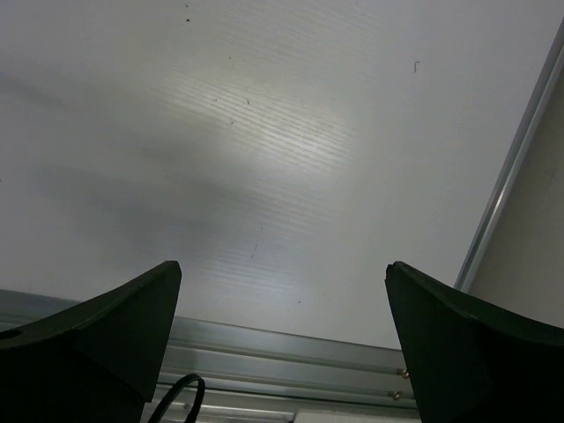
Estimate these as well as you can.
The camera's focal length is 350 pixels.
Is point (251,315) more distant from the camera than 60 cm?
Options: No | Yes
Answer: No
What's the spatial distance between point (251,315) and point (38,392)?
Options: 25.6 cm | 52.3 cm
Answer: 25.6 cm
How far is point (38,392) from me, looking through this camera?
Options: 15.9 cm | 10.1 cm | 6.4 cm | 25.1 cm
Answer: 6.4 cm
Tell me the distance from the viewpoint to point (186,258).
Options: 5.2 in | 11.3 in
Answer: 11.3 in
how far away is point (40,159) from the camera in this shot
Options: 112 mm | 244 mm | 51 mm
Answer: 244 mm
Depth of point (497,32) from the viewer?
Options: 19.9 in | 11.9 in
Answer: 11.9 in
